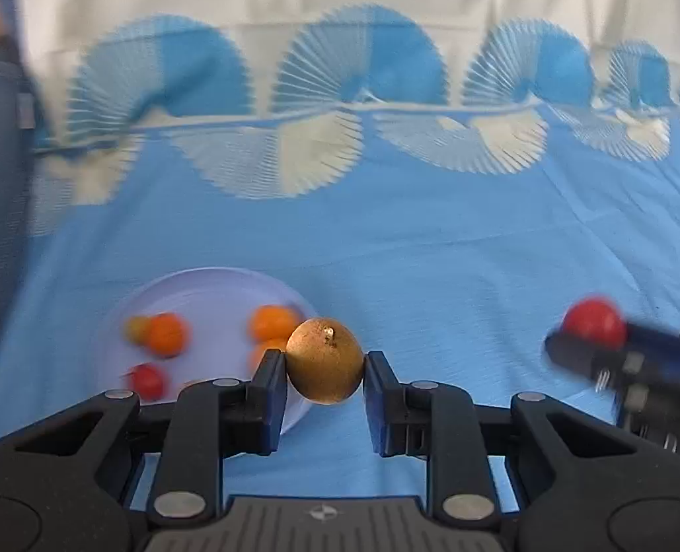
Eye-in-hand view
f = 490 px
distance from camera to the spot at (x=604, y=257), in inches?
about 19.9 in

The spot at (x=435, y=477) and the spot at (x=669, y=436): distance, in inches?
about 3.9 in

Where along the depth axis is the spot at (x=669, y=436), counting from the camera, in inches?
about 4.6 in

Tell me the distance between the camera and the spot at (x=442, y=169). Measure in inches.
about 23.9 in

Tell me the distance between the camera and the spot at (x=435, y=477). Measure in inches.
about 2.7 in

